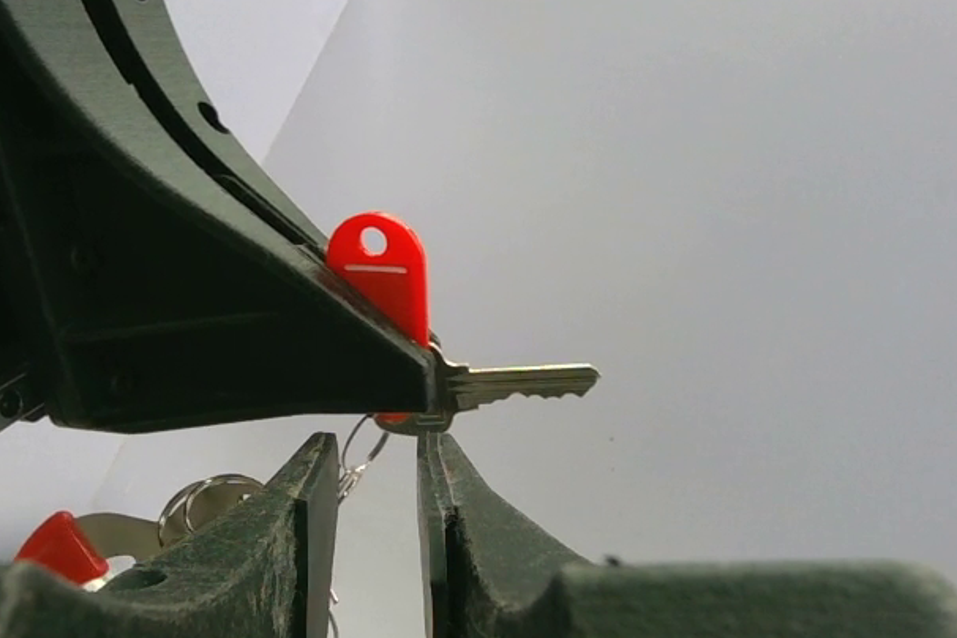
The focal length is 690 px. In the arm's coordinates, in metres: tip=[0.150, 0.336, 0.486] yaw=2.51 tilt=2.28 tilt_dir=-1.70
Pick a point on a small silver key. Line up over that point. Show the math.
Small silver key: pixel (472, 387)
Spot straight below the gripper: (379, 444)
Offset right in the image: about 0.013 m
Offset up in the image: about 0.008 m
Image right, in the arm's axes = (cos(yaw), sin(yaw)) = (cos(2.51), sin(2.51)) = (-0.807, 0.590)
Image up, in the arm's axes = (-sin(yaw), cos(yaw)) = (-0.590, -0.807)
Move = offset right * image right + offset up * image up = 0.013 * (-0.807, 0.590) + 0.008 * (-0.590, -0.807) = (-0.015, 0.001) m
Goal = tip + move = (0.150, 0.336) + (-0.015, 0.001) = (0.135, 0.337) m
Distance to move = sqrt((-0.015)^2 + 0.001^2) = 0.015 m
Lined up to begin with (within 0.02 m)? 0.015 < 0.02, so yes
